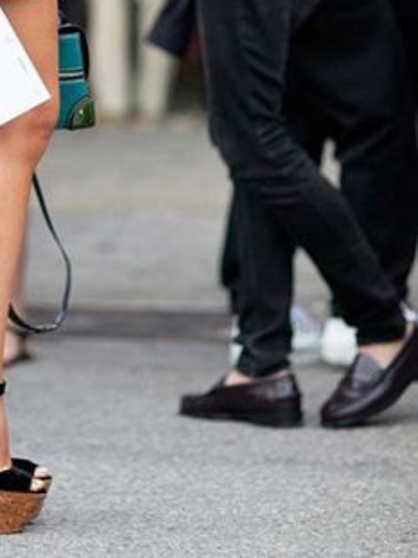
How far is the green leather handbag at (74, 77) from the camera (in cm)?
893.7
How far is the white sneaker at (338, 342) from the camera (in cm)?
1198.4
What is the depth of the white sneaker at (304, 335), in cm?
1233.2
